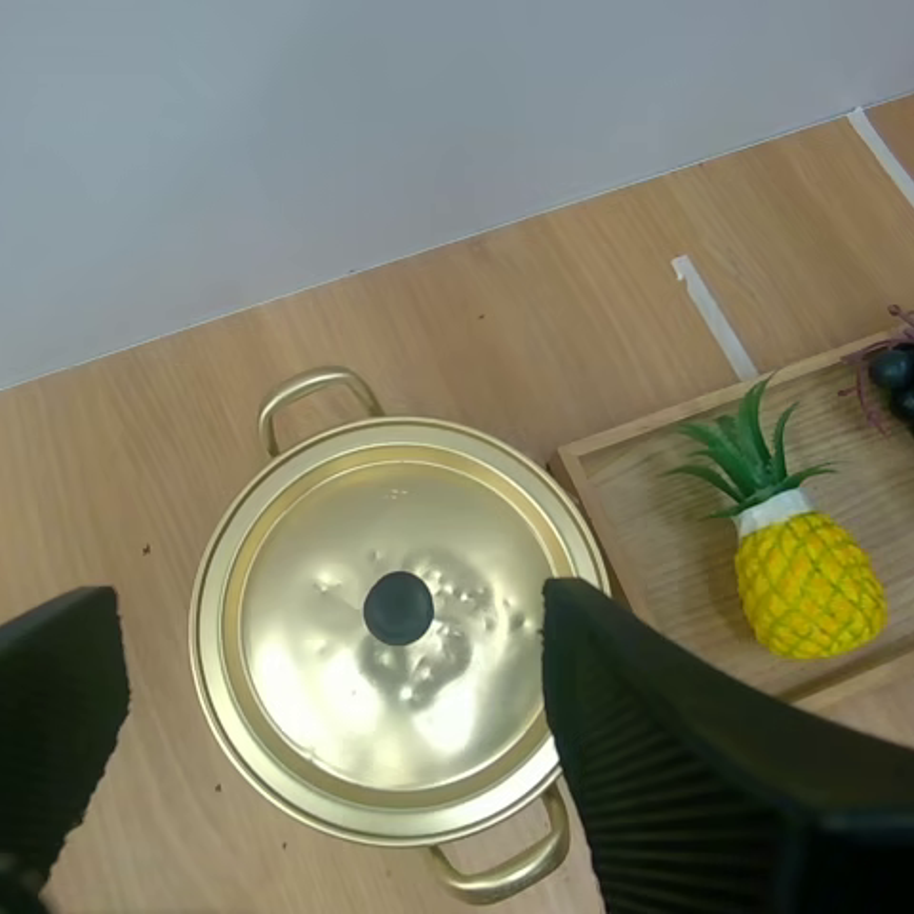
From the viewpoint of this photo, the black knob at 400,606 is 27.8 centimeters away.
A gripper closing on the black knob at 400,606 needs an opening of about 2.7 centimeters.
